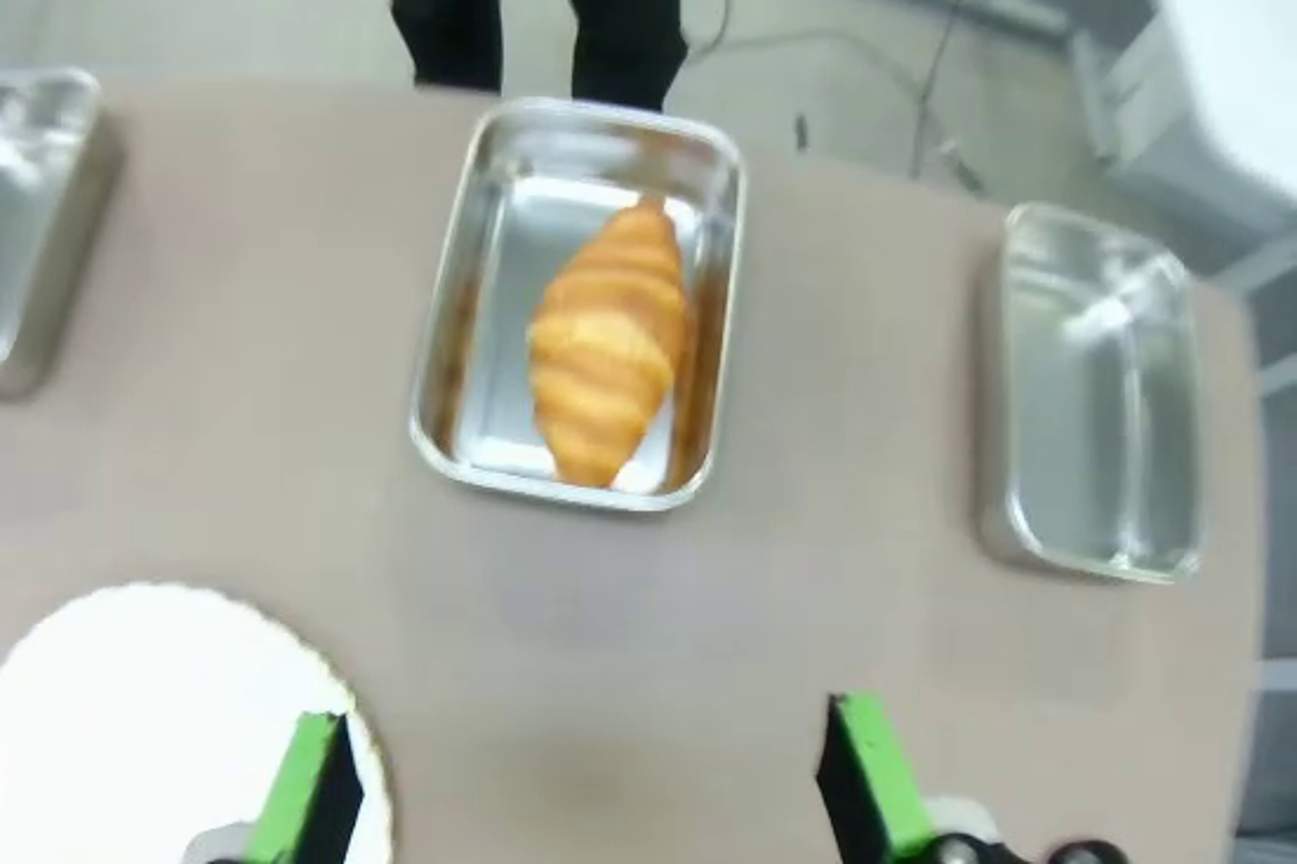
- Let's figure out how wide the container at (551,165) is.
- Close to 12.8 centimetres.
